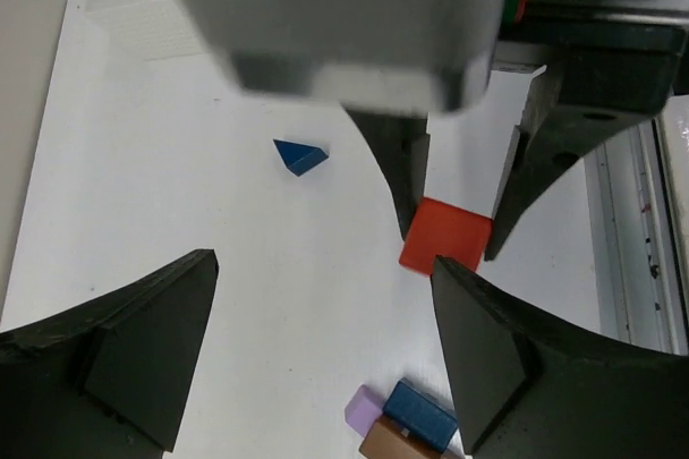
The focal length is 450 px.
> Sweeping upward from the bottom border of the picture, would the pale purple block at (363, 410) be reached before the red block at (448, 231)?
yes
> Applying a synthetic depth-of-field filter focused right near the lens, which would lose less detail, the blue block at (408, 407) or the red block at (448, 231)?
the red block
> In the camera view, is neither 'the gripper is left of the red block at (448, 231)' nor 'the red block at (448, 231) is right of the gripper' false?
yes
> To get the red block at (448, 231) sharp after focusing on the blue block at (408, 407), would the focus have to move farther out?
no
